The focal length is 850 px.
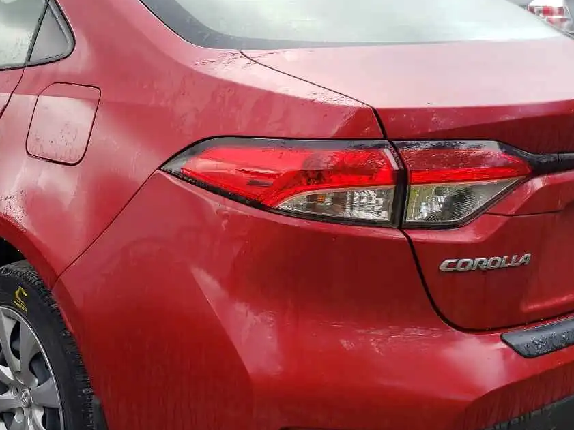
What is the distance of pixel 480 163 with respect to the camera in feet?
5.31

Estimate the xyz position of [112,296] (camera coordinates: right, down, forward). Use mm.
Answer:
(-371, 173, 1792)

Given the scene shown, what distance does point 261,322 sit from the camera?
1594 millimetres

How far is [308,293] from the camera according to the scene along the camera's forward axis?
159 cm

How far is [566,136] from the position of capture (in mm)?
1715

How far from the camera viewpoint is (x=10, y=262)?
88.1 inches

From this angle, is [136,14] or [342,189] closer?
[342,189]

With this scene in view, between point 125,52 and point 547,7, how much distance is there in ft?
17.5

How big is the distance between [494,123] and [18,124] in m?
1.16

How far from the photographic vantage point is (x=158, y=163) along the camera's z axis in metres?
1.74

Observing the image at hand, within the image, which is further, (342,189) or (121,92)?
(121,92)

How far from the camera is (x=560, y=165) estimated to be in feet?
5.65

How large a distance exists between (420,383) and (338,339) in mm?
170

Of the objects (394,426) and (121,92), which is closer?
(394,426)

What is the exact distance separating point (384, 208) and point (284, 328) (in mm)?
289

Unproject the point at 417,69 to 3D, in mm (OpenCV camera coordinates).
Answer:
(266, -298, 1798)

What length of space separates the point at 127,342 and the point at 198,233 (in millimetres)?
311

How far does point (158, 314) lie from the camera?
1711 mm

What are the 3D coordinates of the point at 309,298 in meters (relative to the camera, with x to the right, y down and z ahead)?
(0.04, 0.16, 1.59)

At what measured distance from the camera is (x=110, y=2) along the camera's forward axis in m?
2.04

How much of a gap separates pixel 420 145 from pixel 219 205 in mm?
389
